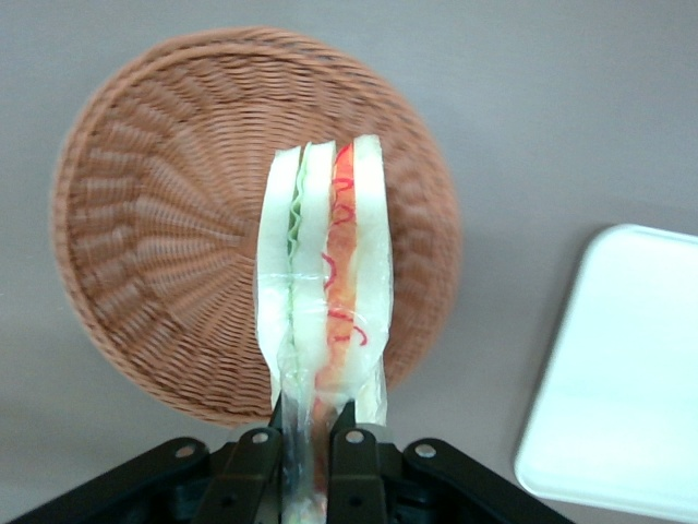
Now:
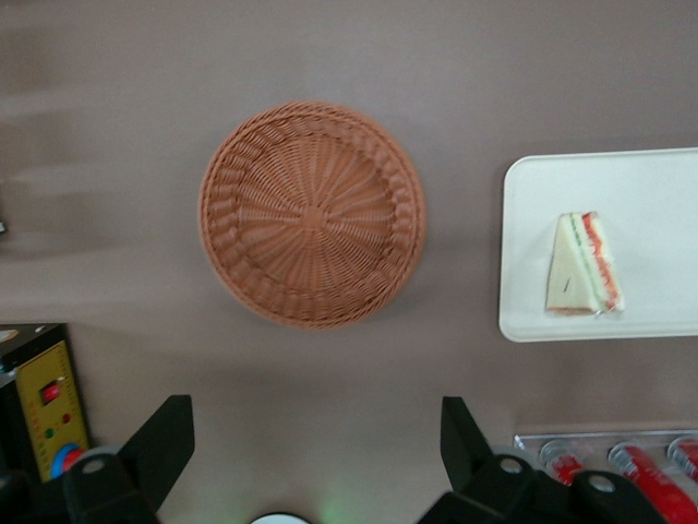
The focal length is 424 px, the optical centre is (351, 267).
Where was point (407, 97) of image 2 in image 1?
[466, 79]
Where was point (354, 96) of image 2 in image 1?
[379, 54]
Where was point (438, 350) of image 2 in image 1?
hidden
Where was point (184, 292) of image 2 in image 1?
[29, 309]
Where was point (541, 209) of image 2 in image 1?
[627, 310]
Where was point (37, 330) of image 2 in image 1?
out of view
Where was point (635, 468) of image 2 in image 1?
out of view
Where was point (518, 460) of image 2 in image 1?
on the gripper
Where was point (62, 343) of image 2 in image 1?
out of view
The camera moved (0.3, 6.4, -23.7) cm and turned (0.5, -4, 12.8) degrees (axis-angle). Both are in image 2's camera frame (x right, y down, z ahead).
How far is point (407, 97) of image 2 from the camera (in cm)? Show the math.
In image 1: (466, 79)
Lens distortion: small
With the camera's turn undone = (466, 79) rotated by (-0.5, 4, -12.8) degrees = (452, 56)
Shift in x = 452 - 407 = 45 px
Pixels from centre = 452 - 351 = 101 px
Depth = (focal length · move right - pixels from centre · move ahead) / shift = (424 · 0.3 - 101 · (-23.7)) / 45 = (127.2 - (-2393.7)) / 45 = 2520.9 / 45 = 56.0 cm
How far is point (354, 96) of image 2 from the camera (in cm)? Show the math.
In image 1: (379, 54)
Lens distortion: small
With the camera's turn undone = (379, 54) rotated by (-0.5, 4, -12.8) degrees = (361, 54)
Shift in y = 54 - 96 = -42 px
Pixels from centre = 54 - 267 = -213 px
Depth = (focal length · move down - pixels from centre · move ahead) / shift = (424 · 6.4 - (-213) · (-23.7)) / (-42) = (2713.6 - 5048.1) / (-42) = -2334.5 / (-42) = 55.6 cm
